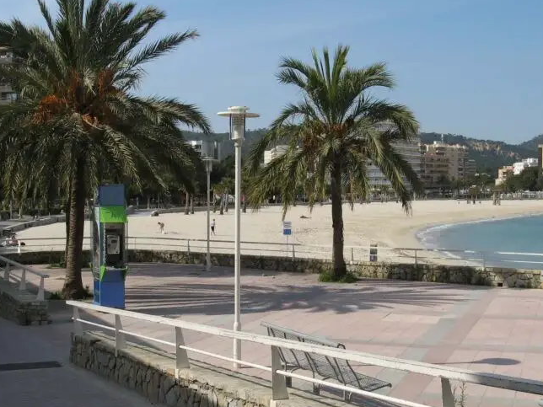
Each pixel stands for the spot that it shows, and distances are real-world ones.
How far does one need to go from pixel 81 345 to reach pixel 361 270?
50.2 feet

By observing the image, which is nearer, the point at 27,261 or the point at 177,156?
the point at 177,156

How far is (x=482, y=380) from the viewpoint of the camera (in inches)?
174

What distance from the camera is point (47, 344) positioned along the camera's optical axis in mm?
13240

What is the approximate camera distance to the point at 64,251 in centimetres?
3205

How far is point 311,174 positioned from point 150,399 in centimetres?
1481

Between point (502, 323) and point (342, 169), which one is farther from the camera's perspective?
point (342, 169)

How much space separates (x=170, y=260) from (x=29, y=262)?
5.66 m

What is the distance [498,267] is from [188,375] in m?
16.5

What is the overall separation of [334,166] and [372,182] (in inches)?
52.5

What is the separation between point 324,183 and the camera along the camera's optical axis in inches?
859

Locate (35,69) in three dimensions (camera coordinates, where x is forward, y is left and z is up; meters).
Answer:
(18.84, 5.71, 3.25)

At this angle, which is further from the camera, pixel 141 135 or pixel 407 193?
pixel 407 193

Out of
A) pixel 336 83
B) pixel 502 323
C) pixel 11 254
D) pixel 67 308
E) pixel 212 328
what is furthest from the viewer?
pixel 11 254

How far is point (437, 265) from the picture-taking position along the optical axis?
23254mm

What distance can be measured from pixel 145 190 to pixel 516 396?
1503cm

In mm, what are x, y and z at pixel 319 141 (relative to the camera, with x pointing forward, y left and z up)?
(22507, -1392, 1770)

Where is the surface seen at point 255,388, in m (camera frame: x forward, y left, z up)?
(6.75, 0.14, -1.61)

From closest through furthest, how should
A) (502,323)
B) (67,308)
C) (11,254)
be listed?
(502,323) < (67,308) < (11,254)

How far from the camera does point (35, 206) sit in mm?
23583

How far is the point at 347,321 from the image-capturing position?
15467 mm

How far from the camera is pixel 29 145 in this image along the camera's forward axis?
17.8 m

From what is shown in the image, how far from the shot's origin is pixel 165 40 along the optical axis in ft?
60.5
